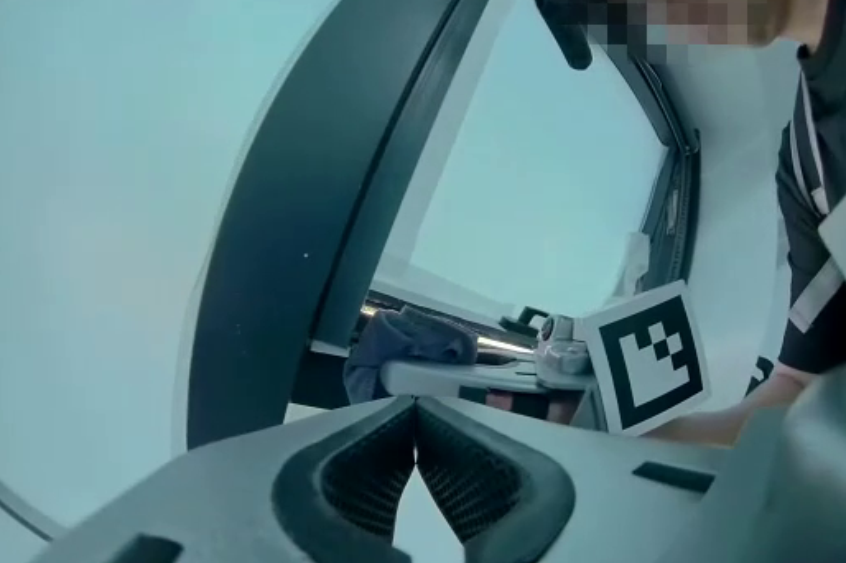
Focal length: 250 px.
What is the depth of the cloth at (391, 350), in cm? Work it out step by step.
Physical size ≈ 8.6 cm
Edges: (344, 368), (458, 325)
Size in the image = √((458 − 344)² + (368 − 325)²) = 122 px
Distance = focal length × physical size ÷ size in the image = 250 × 8.6 ÷ 122 = 17.6 cm
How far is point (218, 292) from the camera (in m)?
0.14
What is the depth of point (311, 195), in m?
0.15
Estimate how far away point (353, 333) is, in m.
0.21
